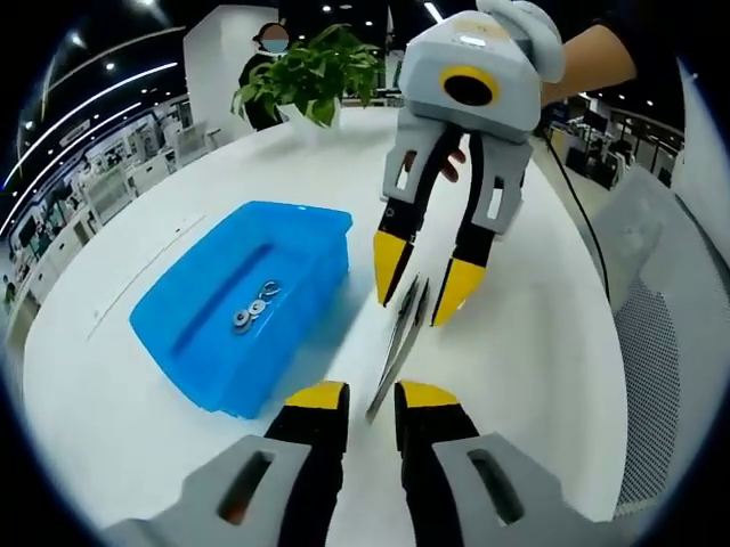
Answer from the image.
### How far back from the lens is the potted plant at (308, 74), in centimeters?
Depth: 39 centimeters.

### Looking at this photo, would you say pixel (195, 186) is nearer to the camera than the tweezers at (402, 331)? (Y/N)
N

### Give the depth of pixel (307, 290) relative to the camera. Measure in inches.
About 6 inches.

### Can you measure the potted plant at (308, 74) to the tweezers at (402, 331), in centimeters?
approx 56 centimeters

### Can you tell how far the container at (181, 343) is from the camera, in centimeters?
The container at (181, 343) sits about 15 centimeters away.

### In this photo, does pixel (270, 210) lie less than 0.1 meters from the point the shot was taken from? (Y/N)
N

